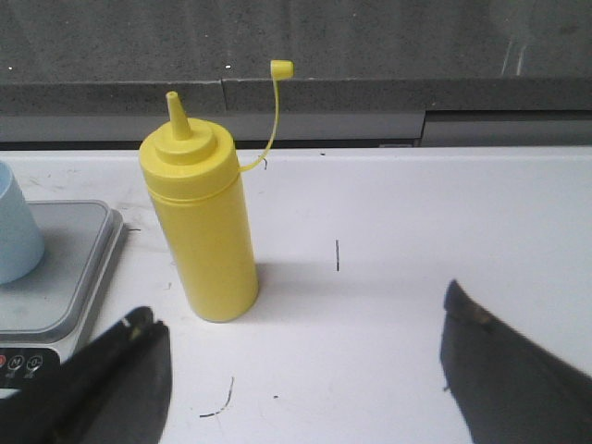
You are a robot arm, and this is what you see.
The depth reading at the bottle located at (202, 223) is 29.9 cm.
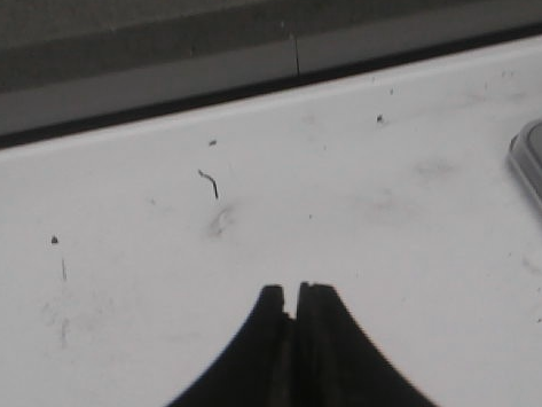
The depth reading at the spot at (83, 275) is 41.9 cm.
